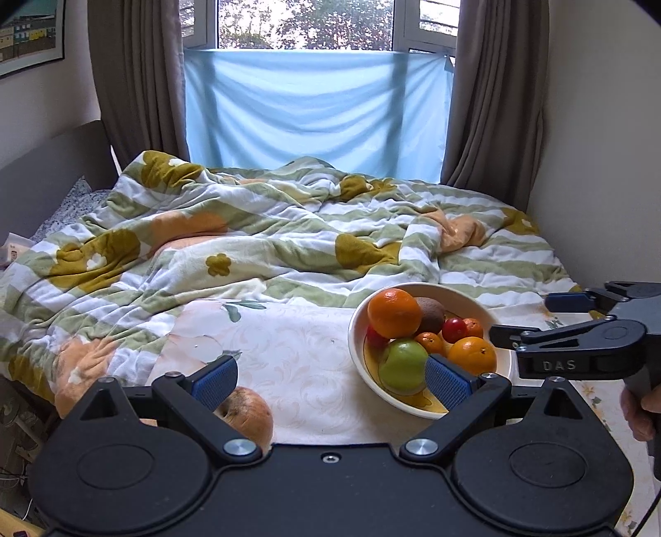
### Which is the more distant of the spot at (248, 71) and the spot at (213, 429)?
I think the spot at (248, 71).

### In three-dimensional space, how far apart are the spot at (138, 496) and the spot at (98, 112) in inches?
Best guess: 68.4 inches.

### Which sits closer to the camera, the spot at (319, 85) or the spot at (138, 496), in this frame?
Closer: the spot at (138, 496)

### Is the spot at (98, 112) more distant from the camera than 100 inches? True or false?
False

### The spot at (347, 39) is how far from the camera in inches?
Close to 41.0 inches.

